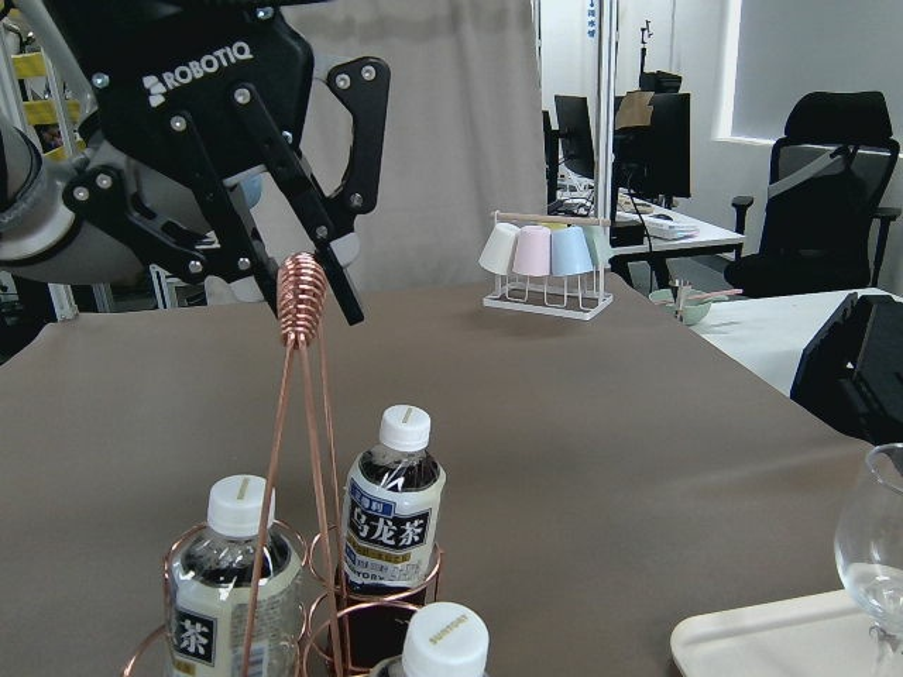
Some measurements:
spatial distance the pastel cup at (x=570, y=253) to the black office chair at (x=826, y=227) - 234.0 cm
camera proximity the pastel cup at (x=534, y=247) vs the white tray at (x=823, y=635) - the white tray
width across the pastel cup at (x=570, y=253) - 6.6 cm
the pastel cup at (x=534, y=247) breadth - 6.2 cm
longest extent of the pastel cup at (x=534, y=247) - 9.2 cm
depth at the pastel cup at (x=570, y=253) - 117.1 cm
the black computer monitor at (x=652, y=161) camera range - 217.7 cm
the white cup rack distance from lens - 129.6 cm
